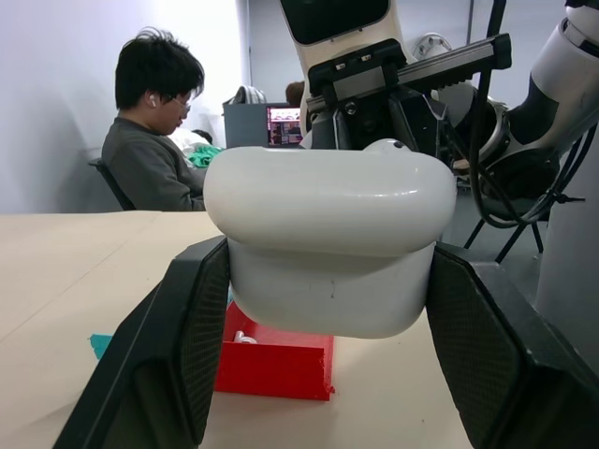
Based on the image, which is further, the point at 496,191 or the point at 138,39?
the point at 138,39

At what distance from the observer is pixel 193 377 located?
0.220 ft

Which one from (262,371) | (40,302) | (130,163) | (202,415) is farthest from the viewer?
(130,163)

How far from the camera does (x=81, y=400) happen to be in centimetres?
5.7

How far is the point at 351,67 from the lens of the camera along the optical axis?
0.155 metres

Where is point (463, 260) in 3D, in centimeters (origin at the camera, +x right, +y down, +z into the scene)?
(3.6, 0.7, 8.0)

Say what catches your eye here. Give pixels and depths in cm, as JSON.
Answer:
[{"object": "person", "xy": [154, 140], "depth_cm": 91.5}, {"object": "white case", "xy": [328, 248], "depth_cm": 8.0}]

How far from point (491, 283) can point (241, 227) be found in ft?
0.169

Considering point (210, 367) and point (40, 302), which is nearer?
point (210, 367)

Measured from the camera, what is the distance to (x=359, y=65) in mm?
154

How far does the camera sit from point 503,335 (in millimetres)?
60

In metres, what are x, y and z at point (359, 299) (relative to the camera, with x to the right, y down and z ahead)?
(0.015, 0.018, 0.089)

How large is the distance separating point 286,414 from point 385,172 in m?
0.198

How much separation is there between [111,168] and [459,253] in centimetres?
92.9

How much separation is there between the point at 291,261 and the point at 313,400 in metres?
0.180

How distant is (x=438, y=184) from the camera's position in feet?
0.247

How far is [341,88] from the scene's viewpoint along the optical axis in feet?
0.514

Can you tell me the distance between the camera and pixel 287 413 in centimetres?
22.6
